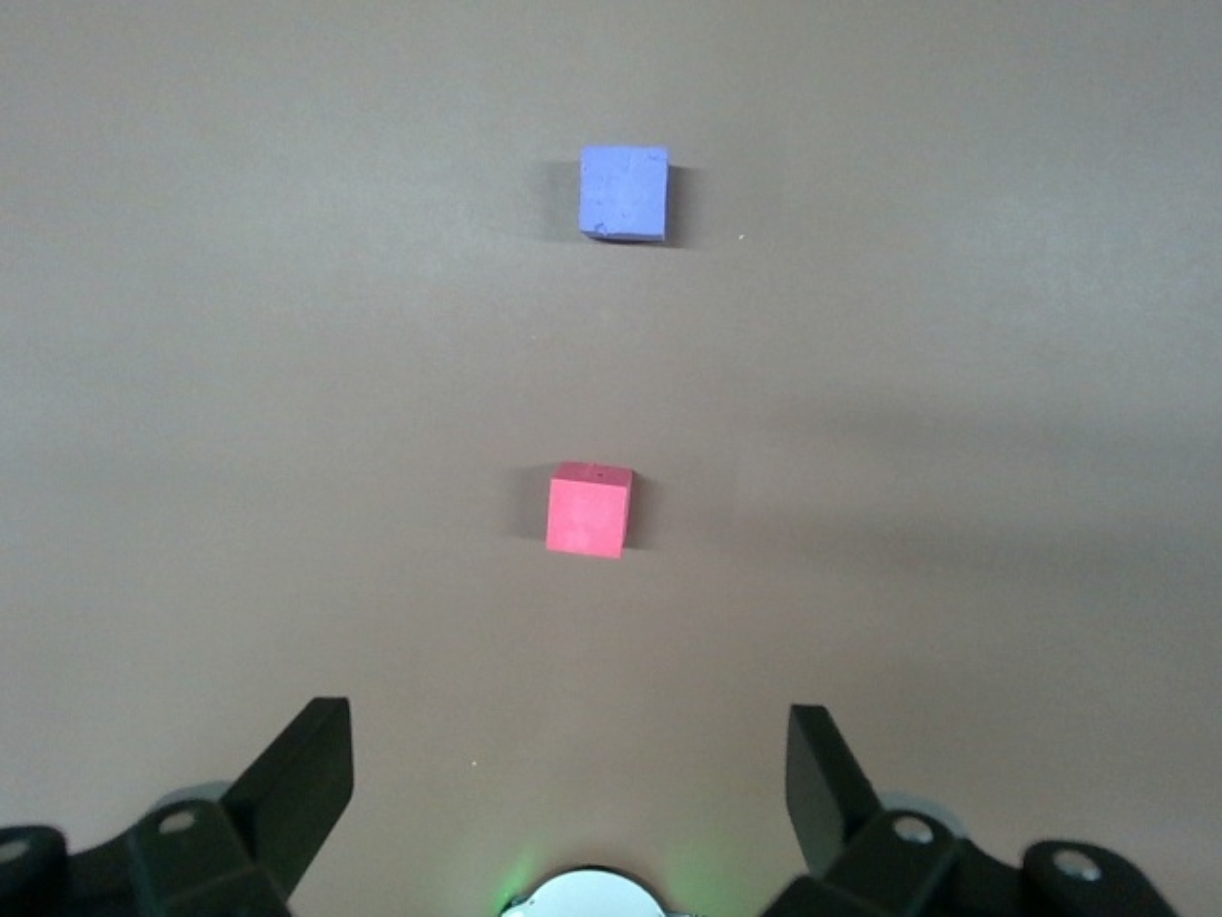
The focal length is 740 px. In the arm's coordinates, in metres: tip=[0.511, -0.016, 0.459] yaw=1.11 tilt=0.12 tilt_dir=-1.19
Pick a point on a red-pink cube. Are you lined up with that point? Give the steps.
Red-pink cube: pixel (587, 507)
Where the gripper would land: (649, 443)
Gap right in the image ≈ -0.046 m
Gap up in the image ≈ -0.042 m
Image right, in the arm's axes = (cos(yaw), sin(yaw)) = (cos(1.11), sin(1.11)) = (0.445, 0.896)
Image up, in the arm's axes = (-sin(yaw), cos(yaw)) = (-0.896, 0.445)
Move = gap right × image right + gap up × image up = -0.046 × (0.445, 0.896) + (-0.042) × (-0.896, 0.445) = (0.017, -0.060) m
Goal = tip + move = (0.511, -0.016) + (0.017, -0.060) = (0.528, -0.076) m
Distance to move = √(0.017² + (-0.060)²) = 0.062 m
Lined up (within 0.02 m)? 0.062 ≥ 0.02, so no
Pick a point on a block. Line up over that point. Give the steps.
Block: pixel (621, 176)
Where the gripper would land: (649, 443)
Gap right in the image ≈ -0.014 m
Gap up in the image ≈ 0.199 m
Image right, in the arm's axes = (cos(yaw), sin(yaw)) = (cos(1.11), sin(1.11)) = (0.445, 0.896)
Image up, in the arm's axes = (-sin(yaw), cos(yaw)) = (-0.896, 0.445)
Move = gap right × image right + gap up × image up = -0.014 × (0.445, 0.896) + 0.199 × (-0.896, 0.445) = (-0.185, 0.076) m
Goal = tip + move = (0.511, -0.016) + (-0.185, 0.076) = (0.326, 0.060) m
Distance to move = √((-0.185)² + 0.076²) = 0.200 m
Lined up already (within 0.02 m)? 0.200 ≥ 0.02, so no
